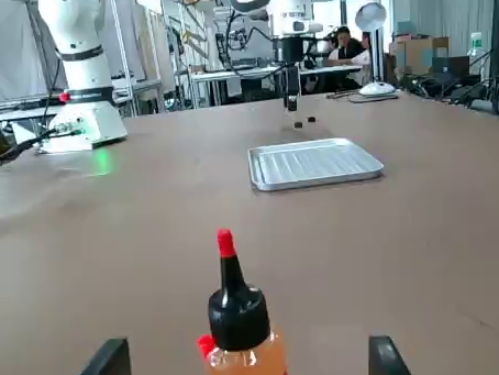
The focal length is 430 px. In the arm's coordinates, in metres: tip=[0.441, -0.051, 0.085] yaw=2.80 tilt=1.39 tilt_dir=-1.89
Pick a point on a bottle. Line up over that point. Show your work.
Bottle: at (244, 349)
Where the gripper would land: (253, 340)
Gap right in the picture ≈ -0.003 m
Gap up in the picture ≈ -0.001 m
Picture right, in the arm's axes = (cos(yaw), sin(yaw)) = (cos(2.80), sin(2.80)) = (-0.942, 0.335)
Picture up, in the arm's axes = (-sin(yaw), cos(yaw)) = (-0.335, -0.942)
Move = gap right × picture right + gap up × picture up = -0.003 × (-0.942, 0.335) + (-0.001) × (-0.335, -0.942) = (0.003, 0.000) m
New position = tip + move = (0.441, -0.051) + (0.003, 0.000) = (0.444, -0.051) m
Length of the move = √(0.003² + 0.000²) = 0.003 m
Lined up already (within 0.02 m)? 0.003 < 0.02, so yes
